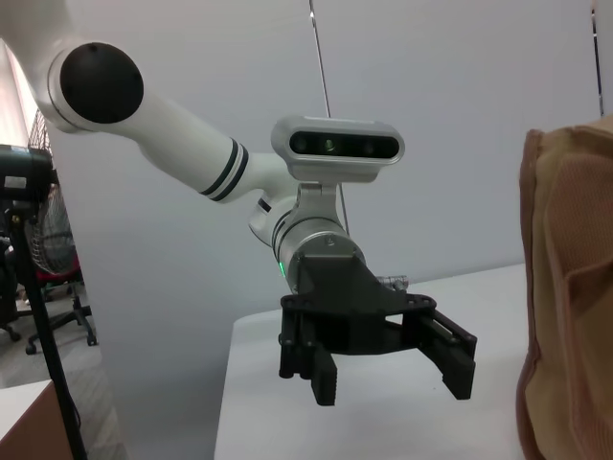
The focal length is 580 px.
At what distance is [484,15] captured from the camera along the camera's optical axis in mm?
859

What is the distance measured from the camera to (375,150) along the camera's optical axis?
0.423m

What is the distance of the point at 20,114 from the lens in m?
3.311

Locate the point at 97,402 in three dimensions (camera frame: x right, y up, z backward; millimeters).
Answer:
(-862, -681, -2338)

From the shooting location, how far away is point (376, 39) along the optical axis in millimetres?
846

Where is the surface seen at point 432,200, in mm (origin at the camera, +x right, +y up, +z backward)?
(181, 47, -879)

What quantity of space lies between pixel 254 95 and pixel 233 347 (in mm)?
359

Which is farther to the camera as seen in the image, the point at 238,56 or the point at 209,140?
the point at 238,56

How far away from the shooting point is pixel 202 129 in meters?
0.502

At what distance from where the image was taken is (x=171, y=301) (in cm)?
85.9

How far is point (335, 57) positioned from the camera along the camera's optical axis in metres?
0.843

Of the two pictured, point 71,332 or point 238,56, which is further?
point 71,332

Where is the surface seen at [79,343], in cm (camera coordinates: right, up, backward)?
(-127.1, -60.9, -317.7)

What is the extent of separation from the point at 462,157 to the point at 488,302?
242mm

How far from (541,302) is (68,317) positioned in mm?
3587

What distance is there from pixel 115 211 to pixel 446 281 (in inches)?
19.44

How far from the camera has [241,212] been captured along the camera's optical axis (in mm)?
855

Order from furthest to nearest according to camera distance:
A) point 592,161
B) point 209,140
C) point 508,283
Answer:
point 508,283, point 209,140, point 592,161

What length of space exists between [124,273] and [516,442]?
1.980 ft

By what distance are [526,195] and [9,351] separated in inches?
132.21

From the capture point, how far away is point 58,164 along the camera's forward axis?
2.684ft

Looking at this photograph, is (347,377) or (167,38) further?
(167,38)

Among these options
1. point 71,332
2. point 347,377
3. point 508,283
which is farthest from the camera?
point 71,332
